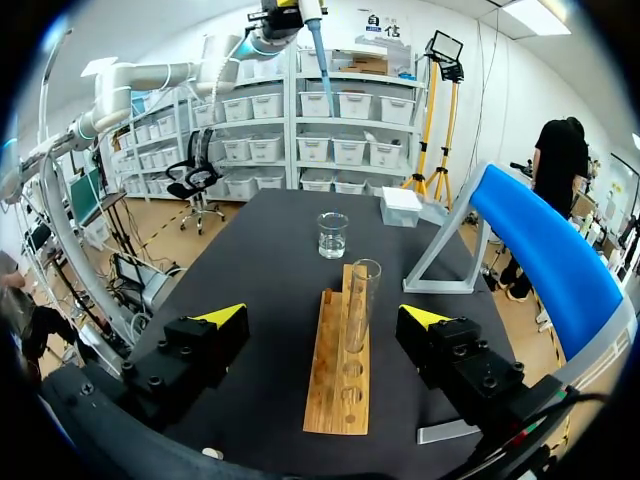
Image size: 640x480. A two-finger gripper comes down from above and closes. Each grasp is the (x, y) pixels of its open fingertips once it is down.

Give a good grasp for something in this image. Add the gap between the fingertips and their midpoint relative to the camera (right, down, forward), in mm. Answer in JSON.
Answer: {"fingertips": [[312, 231], [351, 233]], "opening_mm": 84, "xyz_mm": [17, -3, 450]}

